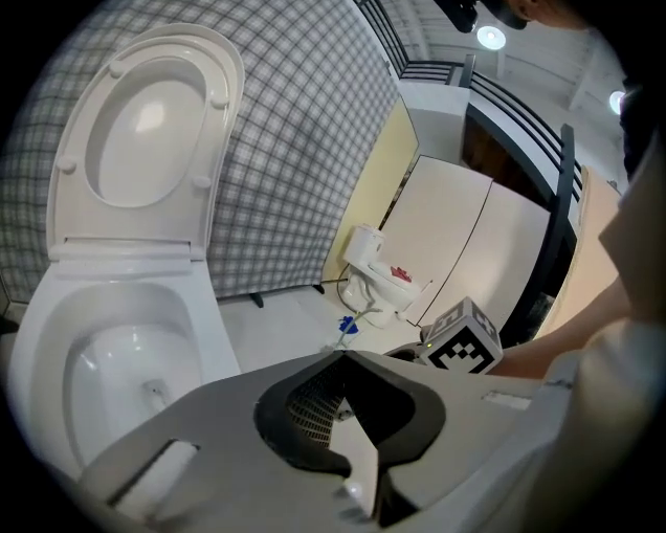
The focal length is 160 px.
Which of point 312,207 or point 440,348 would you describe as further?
point 312,207

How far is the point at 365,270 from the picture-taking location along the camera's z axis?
115.6cm

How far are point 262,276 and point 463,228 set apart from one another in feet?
5.90

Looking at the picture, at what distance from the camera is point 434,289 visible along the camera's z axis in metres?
1.42

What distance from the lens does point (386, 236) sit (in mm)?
1695

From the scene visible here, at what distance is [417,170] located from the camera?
4.976 feet

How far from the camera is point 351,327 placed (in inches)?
40.32

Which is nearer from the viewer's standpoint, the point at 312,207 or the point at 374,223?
the point at 312,207

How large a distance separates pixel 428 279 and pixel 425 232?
18.80 inches

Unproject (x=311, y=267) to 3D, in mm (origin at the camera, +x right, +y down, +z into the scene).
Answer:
(-159, 8, 1163)

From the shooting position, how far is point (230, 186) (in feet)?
1.70

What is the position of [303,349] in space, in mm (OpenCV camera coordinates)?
(-150, 413, 728)

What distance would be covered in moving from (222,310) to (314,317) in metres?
0.55

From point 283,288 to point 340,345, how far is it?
62.3 cm

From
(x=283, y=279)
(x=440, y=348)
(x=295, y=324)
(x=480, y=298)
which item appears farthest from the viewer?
(x=480, y=298)

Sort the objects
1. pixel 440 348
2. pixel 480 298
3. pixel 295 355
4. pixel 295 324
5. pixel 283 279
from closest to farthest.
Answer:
pixel 440 348 < pixel 295 355 < pixel 295 324 < pixel 283 279 < pixel 480 298

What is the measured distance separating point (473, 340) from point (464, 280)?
5.292ft

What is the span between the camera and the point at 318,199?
88.3 centimetres

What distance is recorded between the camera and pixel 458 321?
12.9 cm

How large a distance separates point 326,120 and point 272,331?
1100 mm

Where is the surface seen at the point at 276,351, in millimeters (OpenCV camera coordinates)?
(-257, 387, 650)

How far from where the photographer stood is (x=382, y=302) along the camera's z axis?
1.19 metres

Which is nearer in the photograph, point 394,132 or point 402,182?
point 394,132
